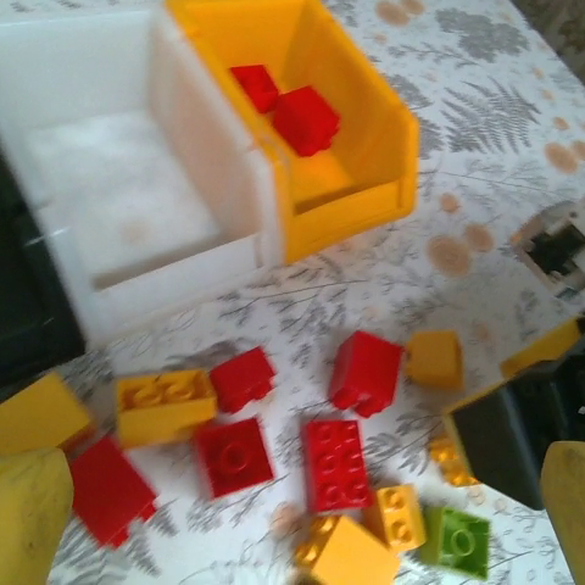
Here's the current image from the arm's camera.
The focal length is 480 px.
<question>If the red lego at x=112, y=496 were nudged slightly to the right in the image, would the gap between it and the lime green lego at x=458, y=535 in the photo shrink?</question>
<answer>yes</answer>
<question>With pixel columns counted from the left edge, is the centre column minus the lime green lego at x=458, y=535's column negative or positive?</question>
<answer>negative</answer>
<question>Which side of the image centre has room free of the red lego at x=112, y=496, left or right?</question>
<answer>right</answer>
